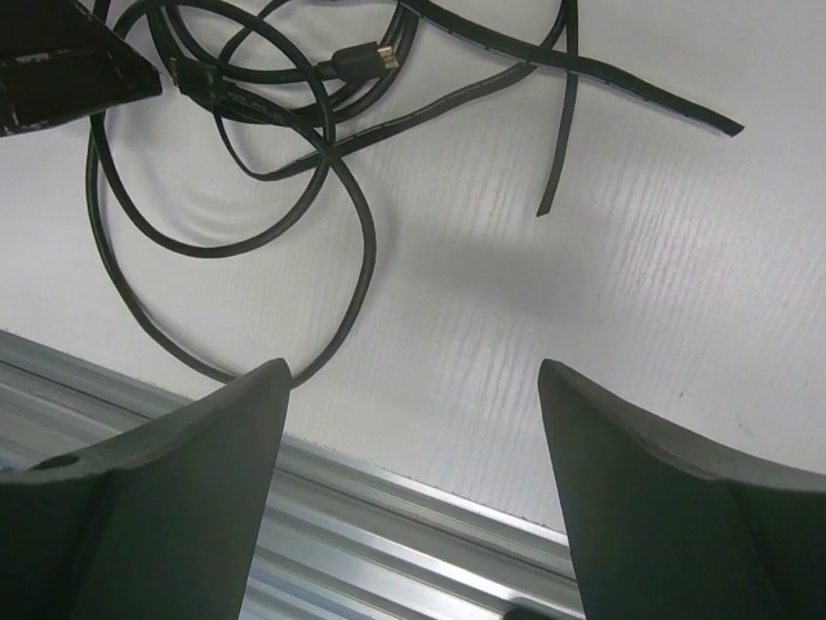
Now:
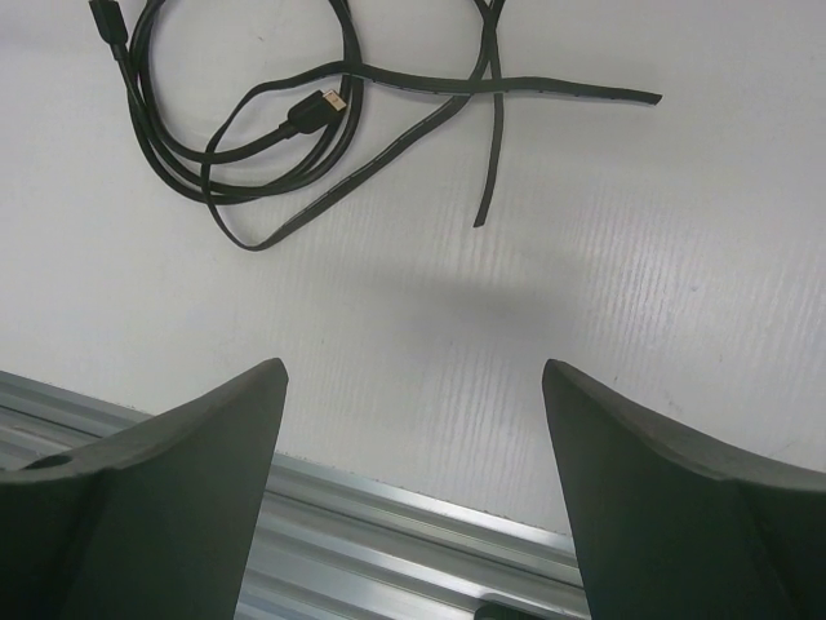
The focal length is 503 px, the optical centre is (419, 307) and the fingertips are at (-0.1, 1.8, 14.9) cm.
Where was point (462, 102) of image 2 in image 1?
[527, 71]
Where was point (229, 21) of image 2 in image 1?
out of view
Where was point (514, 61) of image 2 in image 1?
[593, 35]
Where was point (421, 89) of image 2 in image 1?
[483, 44]
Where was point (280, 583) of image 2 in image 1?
[296, 565]
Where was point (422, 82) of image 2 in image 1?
[487, 35]
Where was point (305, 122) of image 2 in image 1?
[350, 71]
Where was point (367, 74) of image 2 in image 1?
[424, 11]
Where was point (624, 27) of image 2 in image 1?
out of view
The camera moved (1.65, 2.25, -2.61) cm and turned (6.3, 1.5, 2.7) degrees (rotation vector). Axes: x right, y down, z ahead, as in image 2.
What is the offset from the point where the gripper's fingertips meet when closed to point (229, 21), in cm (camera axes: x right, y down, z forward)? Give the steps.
In image 1: out of view, so can't triangulate
Depth by eye ~ 27.3 cm
Right of the camera ~ -10.5 cm
Down from the camera ~ -15.6 cm
From the fingertips = (right, down, depth) - fingertips = (-10.5, -15.6, 27.3) - (-0.1, 1.8, 14.9) = (-10.4, -17.4, 12.4) cm
Between the fingers? no
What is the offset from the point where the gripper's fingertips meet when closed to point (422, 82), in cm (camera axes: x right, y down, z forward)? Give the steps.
In image 1: (487, 35)
Lens distortion: small
With the camera's turn undone = (487, 35) rotated by (-6.3, -1.5, -2.7) degrees = (460, 101)
Disparity in x = 460 - 422 = 38 px
Pixels from centre = 460 - 419 = 41 px
Depth = (focal length * move right - pixels from centre * move ahead) / disparity = (503 * 1.65 - 41 * (-2.61)) / 38 = (829.95 - (-107.01)) / 38 = 936.96 / 38 = 24.7 cm
Right of the camera = (x - centre x) * depth / focal length = (422 - 419) * 24.7 / 503 = 0.1 cm
Down from the camera = (y - centre y) * depth / focal length = (82 - 307) * 24.7 / 503 = -11.0 cm
From the fingertips = (right, down, depth) - fingertips = (0.1, -11.0, 24.7) - (-0.1, 1.8, 14.9) = (0.2, -12.8, 9.8) cm
Between the fingers? no
